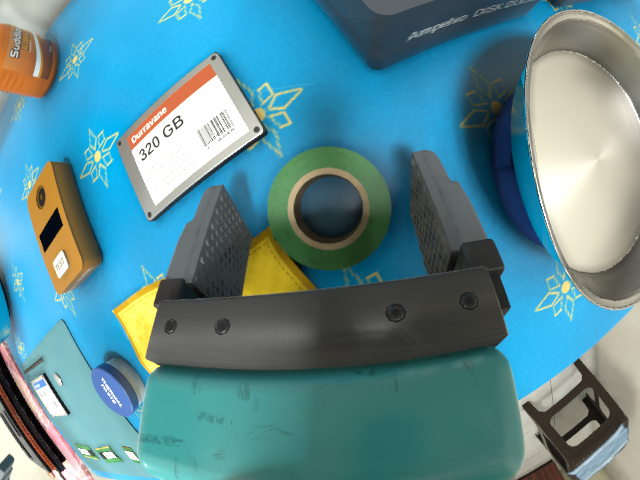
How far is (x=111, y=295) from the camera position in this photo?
0.19 meters

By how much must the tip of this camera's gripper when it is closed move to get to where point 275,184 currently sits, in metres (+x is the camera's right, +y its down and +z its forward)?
(-0.023, -0.008, 0.010)

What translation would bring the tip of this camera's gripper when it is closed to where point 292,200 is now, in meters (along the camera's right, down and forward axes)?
(-0.014, 0.000, 0.010)

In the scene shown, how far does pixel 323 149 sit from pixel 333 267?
0.194 ft

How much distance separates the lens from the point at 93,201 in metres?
0.18

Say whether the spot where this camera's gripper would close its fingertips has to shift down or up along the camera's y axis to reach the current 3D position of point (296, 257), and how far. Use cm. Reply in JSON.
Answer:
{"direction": "down", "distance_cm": 2.9}

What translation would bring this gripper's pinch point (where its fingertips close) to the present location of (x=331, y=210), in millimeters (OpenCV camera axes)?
(6, 3, 28)

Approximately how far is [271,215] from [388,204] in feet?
0.19

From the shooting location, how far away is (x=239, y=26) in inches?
5.78

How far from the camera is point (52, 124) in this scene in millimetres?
178

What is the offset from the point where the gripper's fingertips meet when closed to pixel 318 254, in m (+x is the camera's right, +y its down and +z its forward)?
(-0.001, 0.027, 0.013)

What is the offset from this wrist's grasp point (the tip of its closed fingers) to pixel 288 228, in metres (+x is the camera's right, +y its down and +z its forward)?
(-0.017, 0.014, 0.013)

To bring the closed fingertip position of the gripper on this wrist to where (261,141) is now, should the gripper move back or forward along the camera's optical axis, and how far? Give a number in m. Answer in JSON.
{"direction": "forward", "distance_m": 0.027}

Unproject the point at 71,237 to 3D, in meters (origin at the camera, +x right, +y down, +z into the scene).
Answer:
(-0.193, -0.002, 0.161)

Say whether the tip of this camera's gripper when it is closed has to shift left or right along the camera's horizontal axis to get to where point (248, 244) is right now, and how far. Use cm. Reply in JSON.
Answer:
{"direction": "left", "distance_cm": 3.8}

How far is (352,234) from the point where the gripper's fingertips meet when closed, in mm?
24

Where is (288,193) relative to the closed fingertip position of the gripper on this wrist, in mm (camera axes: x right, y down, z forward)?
(-16, -4, 10)

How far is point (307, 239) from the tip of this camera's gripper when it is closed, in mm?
24

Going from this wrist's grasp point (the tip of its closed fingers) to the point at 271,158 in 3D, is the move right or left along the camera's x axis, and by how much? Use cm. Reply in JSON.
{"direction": "left", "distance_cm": 2.9}

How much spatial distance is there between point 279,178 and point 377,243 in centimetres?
5.9
